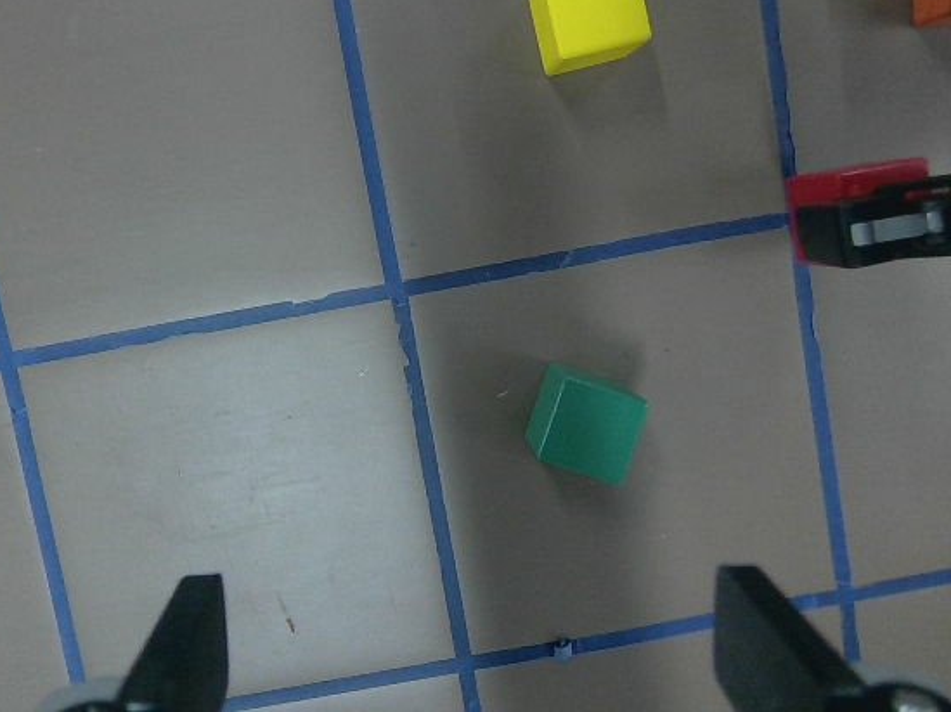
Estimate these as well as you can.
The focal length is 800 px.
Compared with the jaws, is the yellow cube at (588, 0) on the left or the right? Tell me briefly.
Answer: Right, as far as I can tell.
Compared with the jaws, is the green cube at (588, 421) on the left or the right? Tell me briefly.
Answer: Right, as far as I can tell.
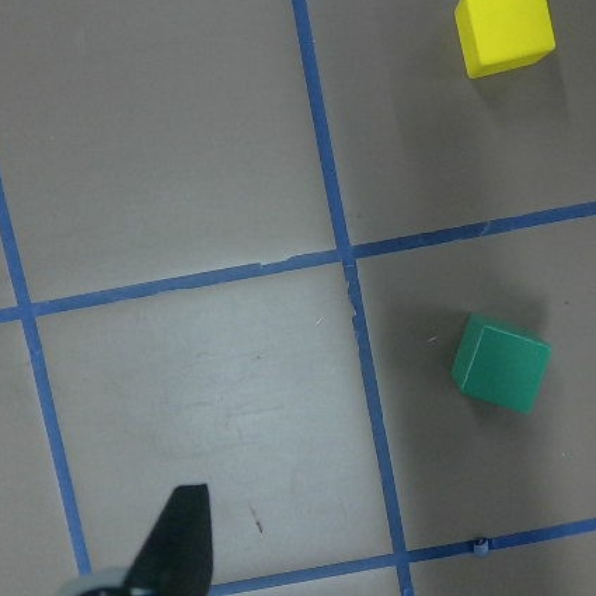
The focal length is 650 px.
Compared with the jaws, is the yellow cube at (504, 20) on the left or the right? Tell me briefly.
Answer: Right, as far as I can tell.
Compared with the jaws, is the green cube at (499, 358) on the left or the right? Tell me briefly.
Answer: Right, as far as I can tell.
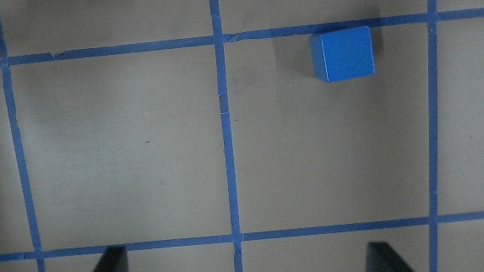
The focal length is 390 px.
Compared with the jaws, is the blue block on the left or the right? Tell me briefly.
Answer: Right, as far as I can tell.
